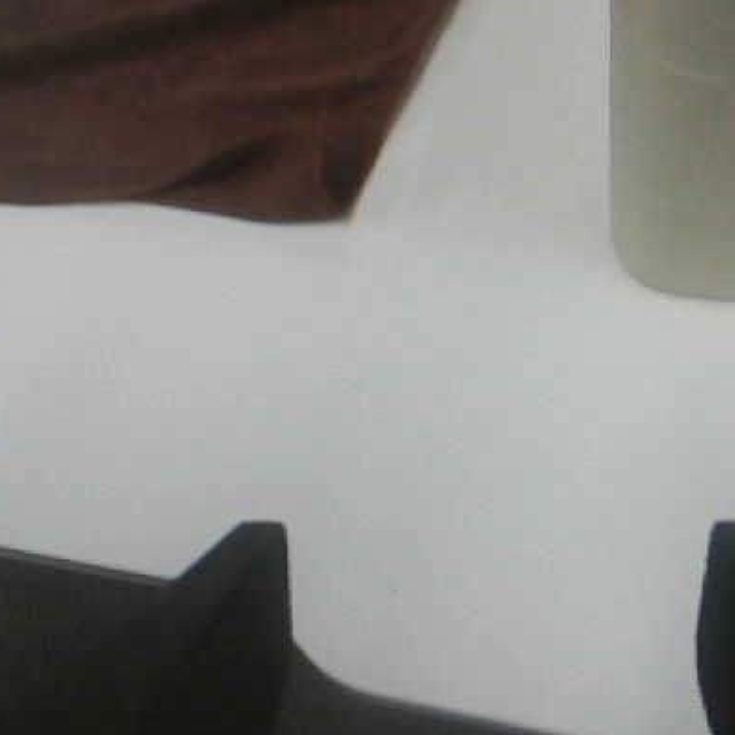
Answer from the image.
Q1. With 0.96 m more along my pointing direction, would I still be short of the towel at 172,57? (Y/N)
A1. N

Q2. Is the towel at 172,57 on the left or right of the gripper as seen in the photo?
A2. Left, no doubt.

